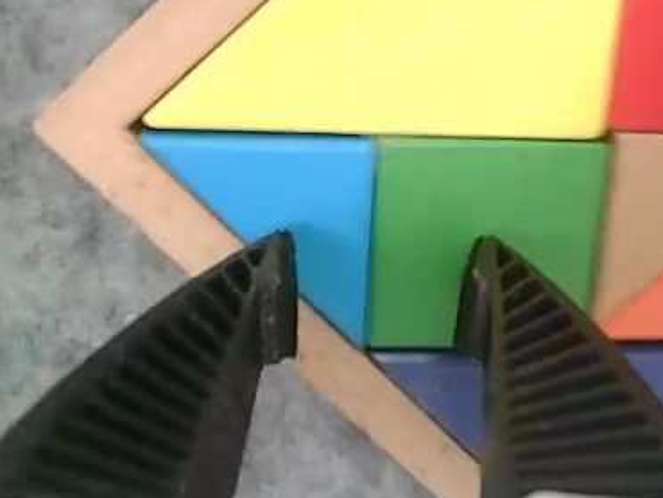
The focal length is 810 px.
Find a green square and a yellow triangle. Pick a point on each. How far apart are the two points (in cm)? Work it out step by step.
Green square: at (447, 192), depth ≈ 13.0 cm
Yellow triangle: at (456, 13), depth ≈ 12.3 cm
Offset across the image ≈ 2.8 cm
Depth offset = 13.0 − 12.3 = 0.7 cm
Distance = √(offset across the image² + depth offset²) = √(2.8² + 0.7²) = 2.9 cm
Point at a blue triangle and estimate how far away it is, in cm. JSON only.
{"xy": [300, 183], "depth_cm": 12.8}
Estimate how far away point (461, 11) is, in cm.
12.3
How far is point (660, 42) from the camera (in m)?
0.126
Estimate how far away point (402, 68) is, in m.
0.125
